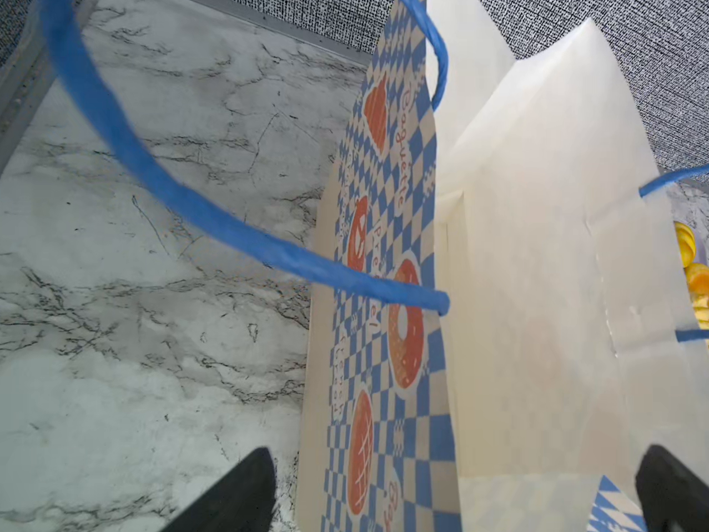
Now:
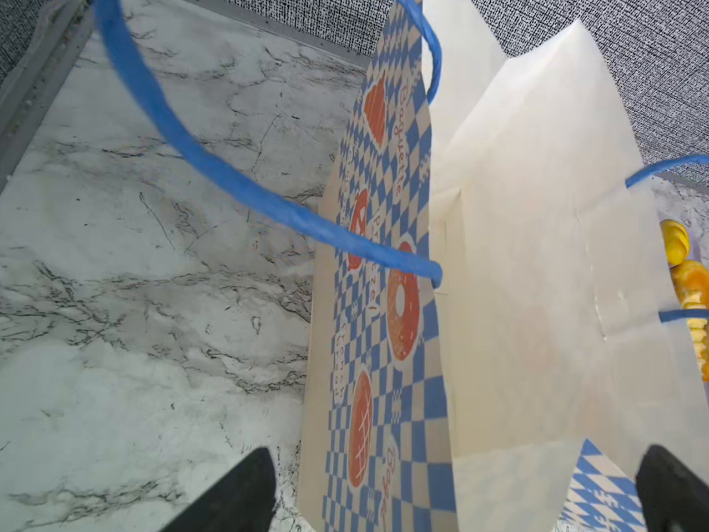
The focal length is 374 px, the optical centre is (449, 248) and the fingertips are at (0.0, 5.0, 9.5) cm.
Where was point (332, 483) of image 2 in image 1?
[331, 505]
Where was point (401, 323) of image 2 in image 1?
[404, 347]
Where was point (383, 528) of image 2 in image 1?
out of view
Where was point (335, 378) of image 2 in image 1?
[334, 392]
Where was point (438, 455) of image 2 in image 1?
[445, 502]
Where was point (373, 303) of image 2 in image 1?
[374, 319]
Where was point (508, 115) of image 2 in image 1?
[515, 117]
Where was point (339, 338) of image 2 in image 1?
[338, 351]
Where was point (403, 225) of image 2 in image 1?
[406, 240]
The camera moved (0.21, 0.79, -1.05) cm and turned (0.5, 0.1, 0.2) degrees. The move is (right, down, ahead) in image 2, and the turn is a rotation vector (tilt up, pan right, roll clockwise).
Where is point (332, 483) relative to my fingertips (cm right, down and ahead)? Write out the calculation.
In image 1: (331, 505)
Lens distortion: small
Corrected for the turn = (331, 505) rotated by (-0.5, -0.1, -0.2) degrees = (330, 510)
Shift in y = 510 − 483 = 27 px
Pixels from centre = 510 − 248 = 262 px
Depth = (focal length × move down − pixels from centre × move ahead) / shift = (374 × 0.79 − 262 × (-1.05)) / 27 = (295.46 − (-275.1)) / 27 = 570.56 / 27 = 21.1 cm
Right of the camera ≈ -6.6 cm
Down from the camera ≈ 12.5 cm
Offset = (right, down, depth) − fingertips = (-6.6, 12.5, 21.1) − (0.0, 5.0, 9.5) = (-6.6, 7.5, 11.6) cm
Would the fingertips close on that exact spot? no
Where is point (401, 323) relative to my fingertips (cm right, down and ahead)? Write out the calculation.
In image 1: (404, 347)
Lens distortion: small
Corrected for the turn = (404, 347) rotated by (-0.5, -0.1, -0.2) degrees = (404, 351)
Shift in y = 351 − 323 = 28 px
Pixels from centre = 351 − 248 = 103 px
Depth = (focal length × move down − pixels from centre × move ahead) / shift = (374 × 0.79 − 103 × (-1.05)) / 28 = (295.46 − (-108.15)) / 28 = 403.61 / 28 = 14.4 cm
Right of the camera ≈ -1.9 cm
Down from the camera ≈ 2.7 cm
Offset = (right, down, depth) − fingertips = (-1.9, 2.7, 14.4) − (0.0, 5.0, 9.5) = (-1.9, -2.3, 4.9) cm
Would the fingertips close on that exact spot? no
